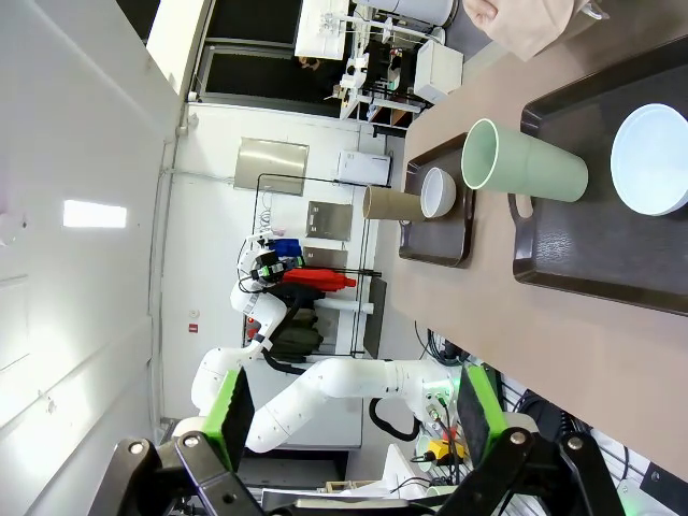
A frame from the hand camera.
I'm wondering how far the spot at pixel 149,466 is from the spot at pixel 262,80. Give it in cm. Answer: Estimated: 535.9 centimeters.
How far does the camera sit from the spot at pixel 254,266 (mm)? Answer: Estimated at 1099 millimeters.
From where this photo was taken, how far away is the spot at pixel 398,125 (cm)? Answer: Close to 391.9 centimeters.
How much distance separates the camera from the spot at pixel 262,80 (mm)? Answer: That's 4691 millimeters.
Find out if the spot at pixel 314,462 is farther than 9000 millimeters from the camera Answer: No
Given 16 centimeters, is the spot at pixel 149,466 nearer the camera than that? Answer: Yes
